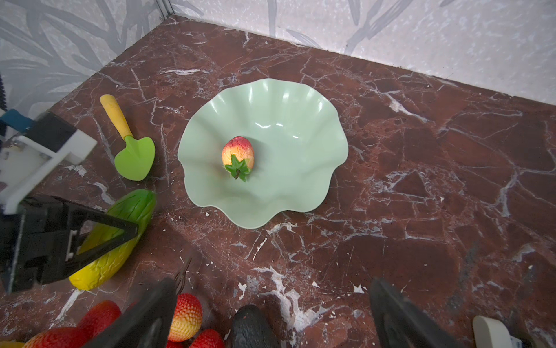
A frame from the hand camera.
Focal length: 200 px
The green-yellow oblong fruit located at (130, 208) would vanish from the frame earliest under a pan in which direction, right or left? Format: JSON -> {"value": "right"}
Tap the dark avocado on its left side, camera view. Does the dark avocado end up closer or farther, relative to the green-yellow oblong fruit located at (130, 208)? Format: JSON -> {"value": "farther"}
